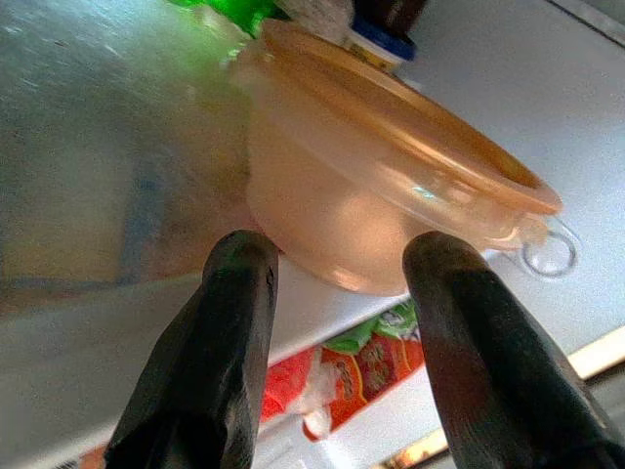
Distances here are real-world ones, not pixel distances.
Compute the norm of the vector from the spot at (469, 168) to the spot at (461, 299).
5.6 centimeters.
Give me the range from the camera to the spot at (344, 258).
14.5 centimeters.
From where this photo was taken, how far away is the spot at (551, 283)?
38.7 centimeters.
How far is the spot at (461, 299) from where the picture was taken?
7.0 centimeters.
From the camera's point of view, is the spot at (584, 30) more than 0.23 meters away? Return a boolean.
True
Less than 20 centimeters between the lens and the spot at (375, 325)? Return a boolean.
False
